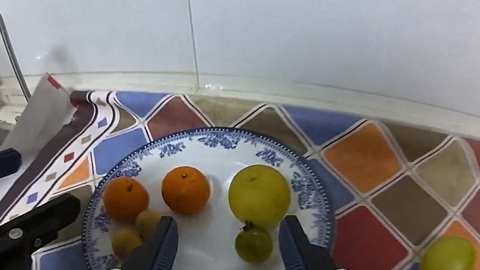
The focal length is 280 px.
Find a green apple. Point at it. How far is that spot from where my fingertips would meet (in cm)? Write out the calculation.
Where the fingertips would meet: at (230, 224), depth ≈ 12.9 cm
Green apple: at (258, 196), depth ≈ 19.7 cm
Forward = object depth − fingertip depth = 19.7 − 12.9 = 6.8 cm
Right of the fingertips ≈ 2.0 cm
Down from the fingertips ≈ -0.2 cm
Total distance = √(forward² + right² + down²) = √(6.8² + 2.0² + (-0.2)²) = 7.1 cm
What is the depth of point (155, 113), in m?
0.331
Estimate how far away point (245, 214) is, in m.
0.200
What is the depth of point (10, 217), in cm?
23.5
